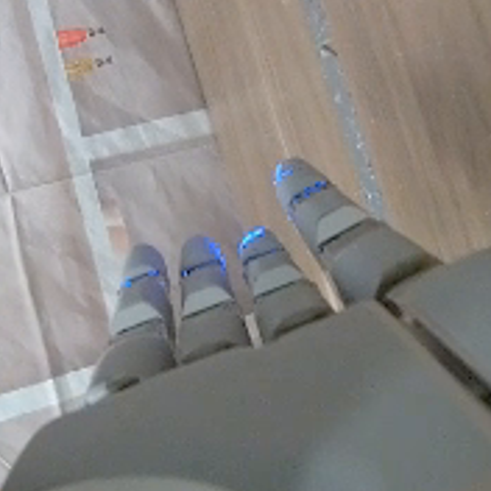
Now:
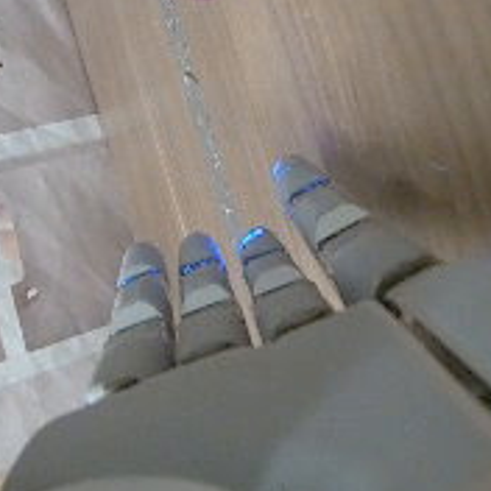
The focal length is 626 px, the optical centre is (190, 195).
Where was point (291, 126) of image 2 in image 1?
[469, 86]
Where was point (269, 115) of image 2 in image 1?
[437, 78]
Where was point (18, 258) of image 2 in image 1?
[128, 254]
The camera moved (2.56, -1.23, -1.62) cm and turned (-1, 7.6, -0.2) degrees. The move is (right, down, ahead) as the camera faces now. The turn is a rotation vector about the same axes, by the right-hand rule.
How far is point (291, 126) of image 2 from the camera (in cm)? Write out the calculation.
Same point in image 1: (469, 86)
Lens distortion: small, but non-square pixels can throw off triangulation
Estimated depth ≈ 22.2 cm
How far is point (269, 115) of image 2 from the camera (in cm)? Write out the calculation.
Same point in image 1: (437, 78)
Lens distortion: small, but non-square pixels can throw off triangulation
Estimated depth ≈ 23.7 cm
